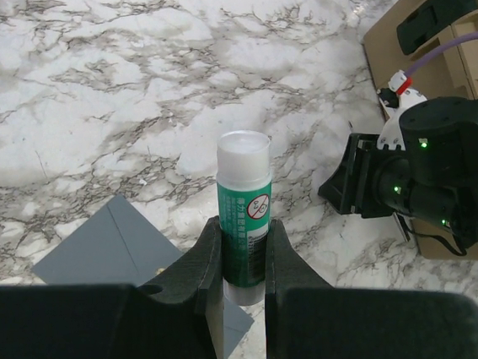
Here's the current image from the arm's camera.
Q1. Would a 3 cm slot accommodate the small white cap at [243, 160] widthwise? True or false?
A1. True.

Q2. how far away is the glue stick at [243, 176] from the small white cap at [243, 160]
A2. 0.6 cm.

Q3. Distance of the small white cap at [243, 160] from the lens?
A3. 10.3 cm.

